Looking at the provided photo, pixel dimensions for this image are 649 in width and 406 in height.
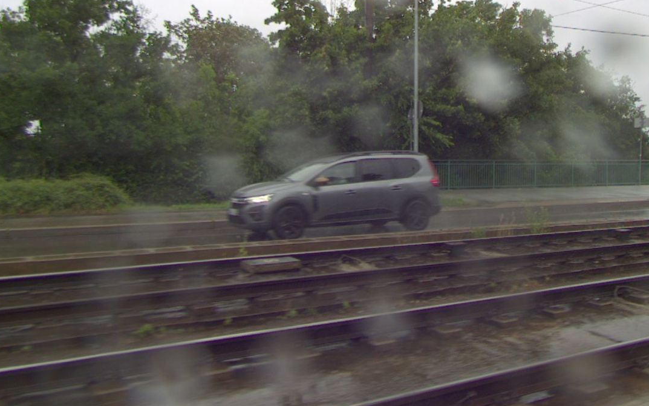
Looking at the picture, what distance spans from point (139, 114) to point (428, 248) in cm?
1552

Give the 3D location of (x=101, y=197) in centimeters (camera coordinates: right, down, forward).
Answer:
(-547, -16, 1507)

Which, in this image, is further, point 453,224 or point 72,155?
point 72,155

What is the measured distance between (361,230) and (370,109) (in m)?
14.1

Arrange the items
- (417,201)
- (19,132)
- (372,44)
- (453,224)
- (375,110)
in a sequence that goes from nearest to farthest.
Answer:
(453,224) → (417,201) → (19,132) → (372,44) → (375,110)

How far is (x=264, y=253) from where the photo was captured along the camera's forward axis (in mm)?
8112

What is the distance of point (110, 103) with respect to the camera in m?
23.1

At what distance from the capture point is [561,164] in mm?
31063

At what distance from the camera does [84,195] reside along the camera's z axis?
14.8 m

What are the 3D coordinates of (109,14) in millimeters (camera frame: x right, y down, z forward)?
(-8344, -7073, 23142)

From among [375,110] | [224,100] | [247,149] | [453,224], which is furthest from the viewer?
[224,100]

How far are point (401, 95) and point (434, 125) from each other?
2.00 meters

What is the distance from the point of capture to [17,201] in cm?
1410

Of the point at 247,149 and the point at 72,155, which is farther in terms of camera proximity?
the point at 247,149

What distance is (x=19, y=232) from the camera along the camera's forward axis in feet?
39.3

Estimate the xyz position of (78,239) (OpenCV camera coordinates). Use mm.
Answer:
(-5918, 814, 14842)

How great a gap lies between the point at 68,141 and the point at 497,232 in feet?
55.9

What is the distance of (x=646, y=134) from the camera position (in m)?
57.8

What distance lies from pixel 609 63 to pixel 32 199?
65.0m

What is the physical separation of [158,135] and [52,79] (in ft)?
12.4

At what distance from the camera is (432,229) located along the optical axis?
33.9ft

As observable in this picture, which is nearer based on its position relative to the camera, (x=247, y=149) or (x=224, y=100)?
(x=247, y=149)

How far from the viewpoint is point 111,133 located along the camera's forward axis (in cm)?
2034
